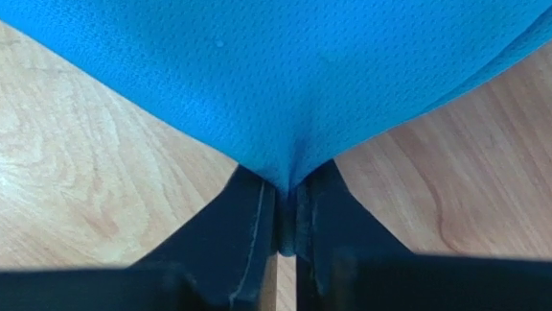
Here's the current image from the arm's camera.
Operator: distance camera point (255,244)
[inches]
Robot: 3.5 inches
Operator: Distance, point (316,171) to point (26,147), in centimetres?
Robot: 8.1 centimetres
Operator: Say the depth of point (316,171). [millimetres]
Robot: 124 millimetres
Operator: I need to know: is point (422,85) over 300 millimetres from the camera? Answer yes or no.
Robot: No
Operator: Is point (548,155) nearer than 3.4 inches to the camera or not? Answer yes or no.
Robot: No
